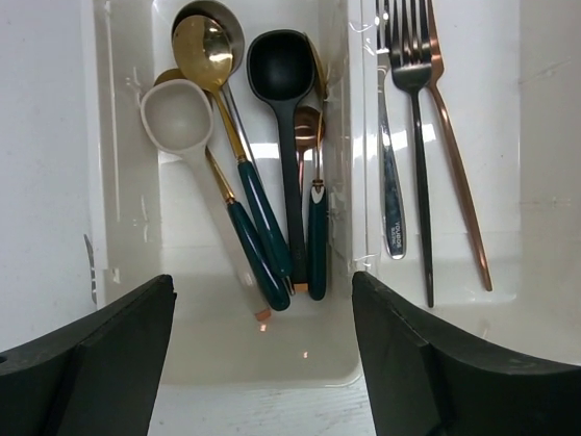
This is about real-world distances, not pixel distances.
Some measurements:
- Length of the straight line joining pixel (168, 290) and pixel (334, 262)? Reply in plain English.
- Around 0.165 metres.
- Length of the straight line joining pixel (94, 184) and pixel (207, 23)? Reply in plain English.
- Around 0.132 metres.
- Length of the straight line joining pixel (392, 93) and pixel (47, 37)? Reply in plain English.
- Around 0.253 metres.
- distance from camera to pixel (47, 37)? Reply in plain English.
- Roughly 0.294 metres.
